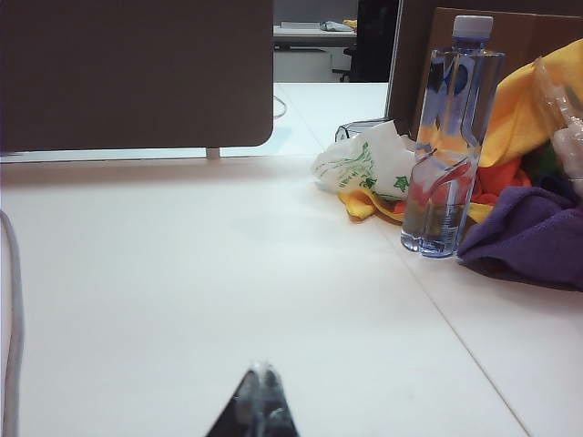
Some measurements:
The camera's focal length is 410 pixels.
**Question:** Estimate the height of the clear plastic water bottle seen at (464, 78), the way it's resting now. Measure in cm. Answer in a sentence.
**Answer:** It's 23.1 centimetres tall.

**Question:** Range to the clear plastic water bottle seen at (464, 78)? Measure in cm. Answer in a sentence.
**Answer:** It's about 37.4 centimetres away.

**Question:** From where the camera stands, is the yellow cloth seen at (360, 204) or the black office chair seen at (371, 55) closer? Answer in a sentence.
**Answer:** The yellow cloth is closer to the camera.

